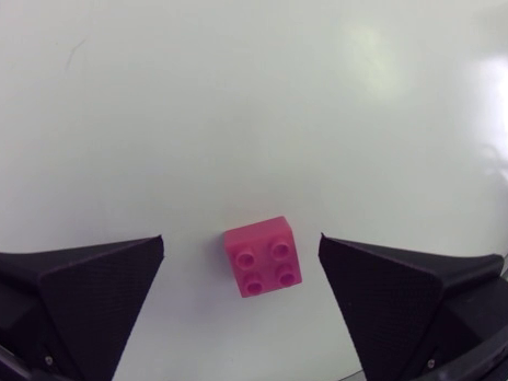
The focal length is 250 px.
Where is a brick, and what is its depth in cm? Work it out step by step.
Pixel: (264, 257)
Endpoints: (231, 266), (296, 248)
Size in the image = √((296 − 231)² + (266 − 248)²) = 67 px
True size ≈ 3.1 cm
Depth = focal length × true size / size in the image = 250 × 3.1 / 67 = 11.6 cm
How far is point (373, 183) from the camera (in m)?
0.126
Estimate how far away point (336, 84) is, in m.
0.117
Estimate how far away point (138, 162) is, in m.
0.120
